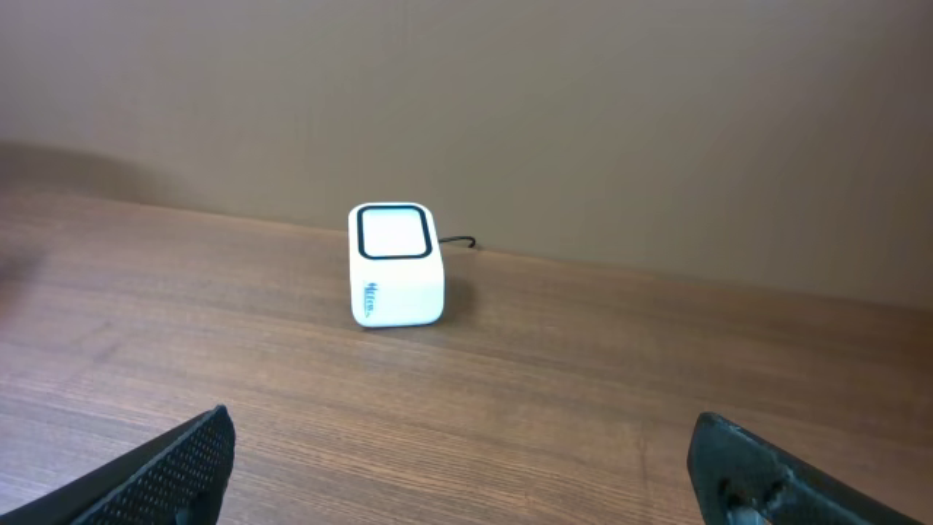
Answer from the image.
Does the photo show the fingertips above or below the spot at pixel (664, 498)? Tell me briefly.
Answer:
The fingertips appear above the spot at pixel (664, 498) in the photo.
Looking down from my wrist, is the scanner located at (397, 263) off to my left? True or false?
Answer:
True.
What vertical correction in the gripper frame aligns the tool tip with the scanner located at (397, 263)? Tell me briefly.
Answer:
It's 11.7 cm down.
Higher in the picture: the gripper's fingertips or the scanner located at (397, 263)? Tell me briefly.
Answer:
In the picture, the scanner located at (397, 263) appears higher than the gripper's fingertips.
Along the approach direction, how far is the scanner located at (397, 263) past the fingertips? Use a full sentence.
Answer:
Along the gripper's pointing direction, the scanner located at (397, 263) lies ahead of the fingertips by 33.6 cm.
